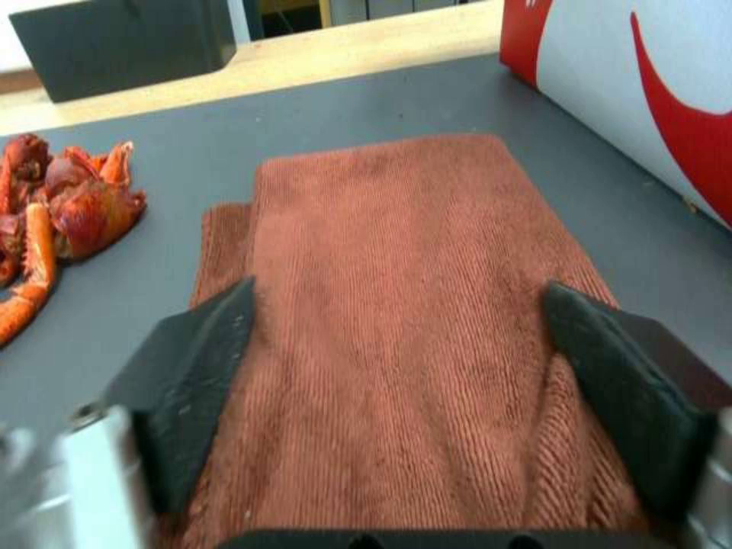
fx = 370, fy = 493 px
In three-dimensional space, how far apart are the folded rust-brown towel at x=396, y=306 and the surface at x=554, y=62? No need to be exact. 18 cm
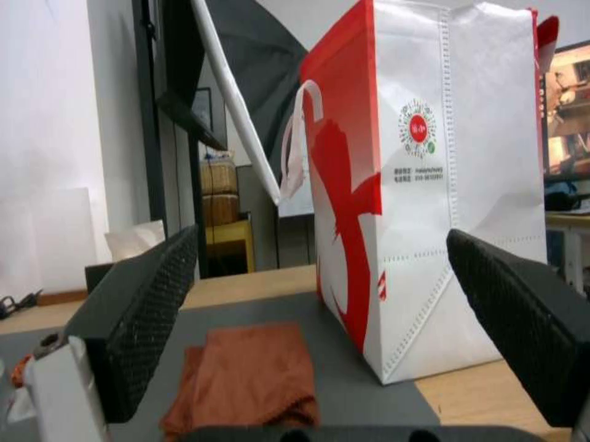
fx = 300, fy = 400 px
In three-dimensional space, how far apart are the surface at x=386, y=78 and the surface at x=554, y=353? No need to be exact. 25 cm
